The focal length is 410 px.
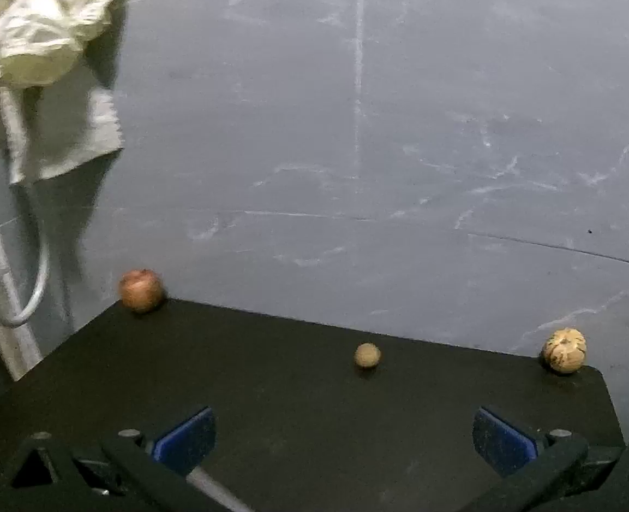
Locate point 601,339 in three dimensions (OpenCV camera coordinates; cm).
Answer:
(35.6, 9.4, 40.2)

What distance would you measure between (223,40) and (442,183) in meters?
0.301

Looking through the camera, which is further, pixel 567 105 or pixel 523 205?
pixel 523 205

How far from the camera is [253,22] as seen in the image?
0.403m

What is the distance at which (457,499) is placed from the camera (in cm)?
26.9

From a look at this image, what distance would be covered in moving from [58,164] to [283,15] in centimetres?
37.2

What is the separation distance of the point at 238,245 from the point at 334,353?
186 millimetres

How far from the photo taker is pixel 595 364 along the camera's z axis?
415 millimetres

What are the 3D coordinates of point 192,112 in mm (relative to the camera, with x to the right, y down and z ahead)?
(-154, -181, 469)

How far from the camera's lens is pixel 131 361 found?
448 mm

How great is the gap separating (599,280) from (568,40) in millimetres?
270

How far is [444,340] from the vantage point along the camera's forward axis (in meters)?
0.477

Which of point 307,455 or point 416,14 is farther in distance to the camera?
point 416,14

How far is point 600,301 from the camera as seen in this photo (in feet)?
1.275

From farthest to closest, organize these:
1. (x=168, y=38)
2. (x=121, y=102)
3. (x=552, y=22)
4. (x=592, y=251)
(x=121, y=102) > (x=168, y=38) > (x=592, y=251) > (x=552, y=22)

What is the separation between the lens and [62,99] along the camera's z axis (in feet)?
1.501

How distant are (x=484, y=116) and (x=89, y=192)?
570 millimetres

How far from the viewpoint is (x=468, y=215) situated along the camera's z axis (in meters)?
0.413

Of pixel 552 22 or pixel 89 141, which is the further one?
pixel 89 141

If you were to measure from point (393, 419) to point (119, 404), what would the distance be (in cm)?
29.1

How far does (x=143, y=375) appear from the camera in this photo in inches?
16.77

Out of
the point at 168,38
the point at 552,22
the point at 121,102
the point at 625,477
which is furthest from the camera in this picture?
the point at 121,102

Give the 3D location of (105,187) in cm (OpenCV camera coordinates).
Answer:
(-32.2, -11.3, 56.0)
